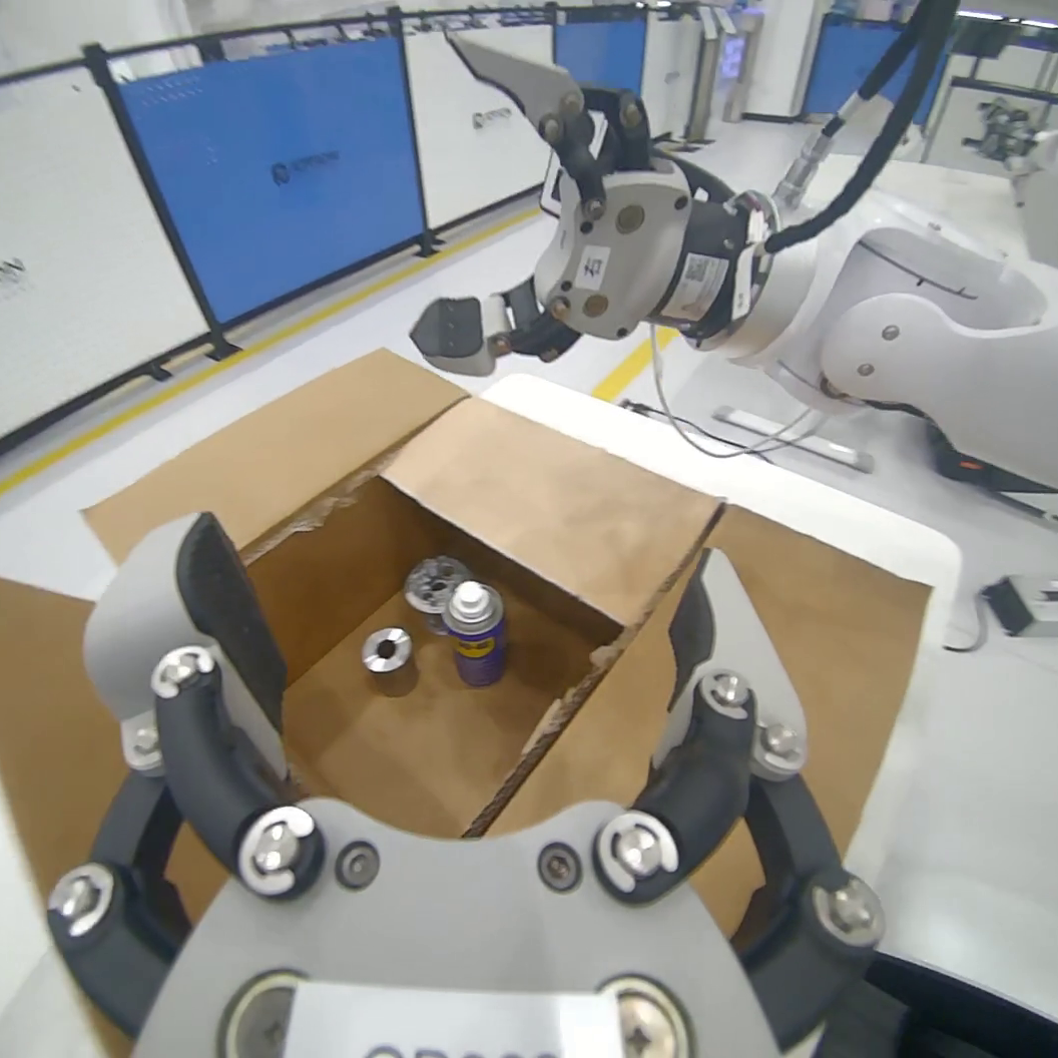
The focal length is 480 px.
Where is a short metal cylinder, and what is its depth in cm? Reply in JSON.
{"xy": [390, 659], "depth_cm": 38.0}
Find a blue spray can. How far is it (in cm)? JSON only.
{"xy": [476, 634], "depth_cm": 34.1}
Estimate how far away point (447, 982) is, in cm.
5.0
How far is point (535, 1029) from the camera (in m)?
0.05
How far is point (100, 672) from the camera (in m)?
0.07
